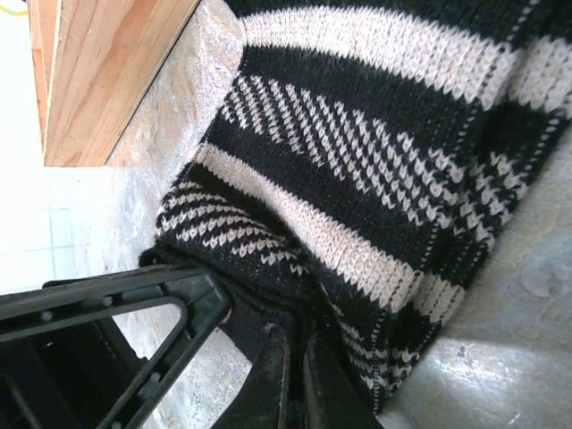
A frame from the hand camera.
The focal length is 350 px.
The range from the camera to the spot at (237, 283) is 9.9 cm.
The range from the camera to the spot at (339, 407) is 5.5 cm.
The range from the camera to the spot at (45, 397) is 10.0 cm.
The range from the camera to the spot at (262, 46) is 10.2 cm.
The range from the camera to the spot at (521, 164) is 5.7 cm.
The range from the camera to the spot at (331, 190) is 8.1 cm.
